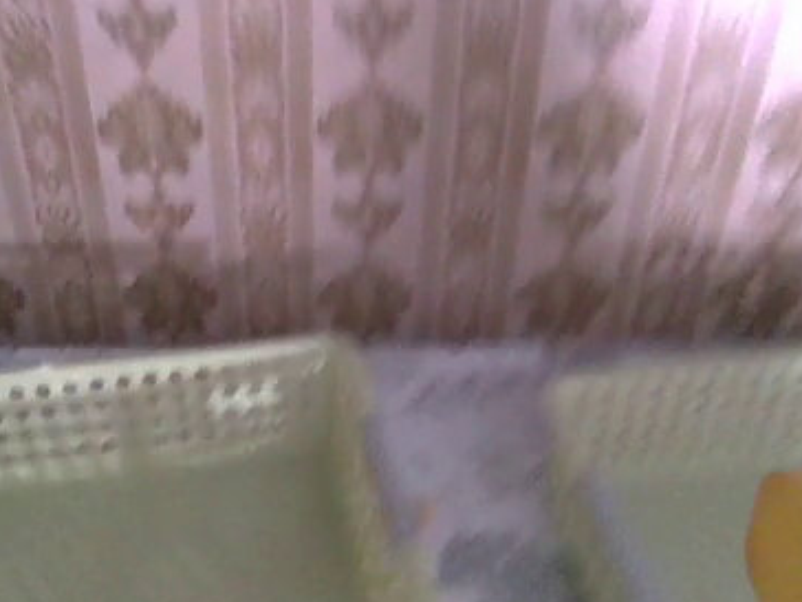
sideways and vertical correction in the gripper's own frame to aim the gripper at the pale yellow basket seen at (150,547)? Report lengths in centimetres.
8.6 left, then 30.1 down
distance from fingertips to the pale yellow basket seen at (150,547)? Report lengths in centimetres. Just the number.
41.5
